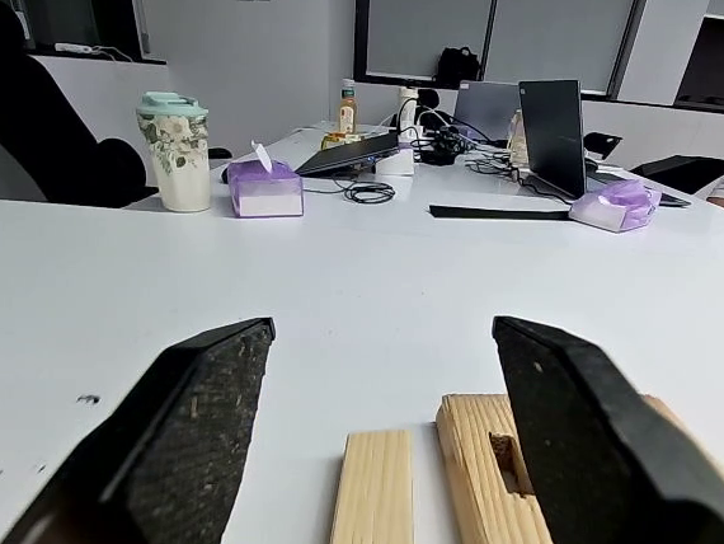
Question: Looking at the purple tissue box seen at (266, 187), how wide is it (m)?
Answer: 0.072 m

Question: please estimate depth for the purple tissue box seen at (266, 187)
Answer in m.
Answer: 0.563 m

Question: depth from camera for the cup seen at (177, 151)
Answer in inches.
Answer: 20.7 in

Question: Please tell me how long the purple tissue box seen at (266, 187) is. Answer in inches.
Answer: 4.1 in

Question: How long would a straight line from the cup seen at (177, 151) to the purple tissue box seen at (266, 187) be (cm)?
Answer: 12.1 cm

